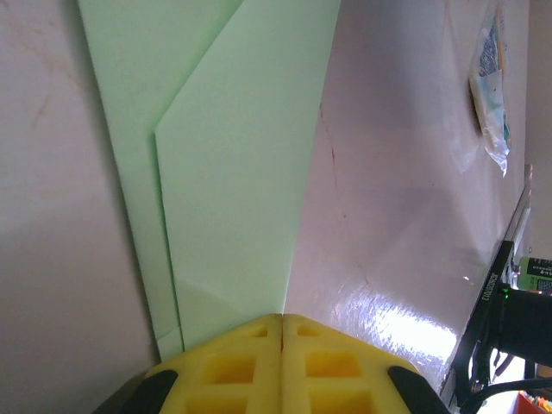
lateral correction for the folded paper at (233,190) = Left by 0.012 metres
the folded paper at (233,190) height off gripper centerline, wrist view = Up by 0.039 metres
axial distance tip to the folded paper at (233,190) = 0.008 metres
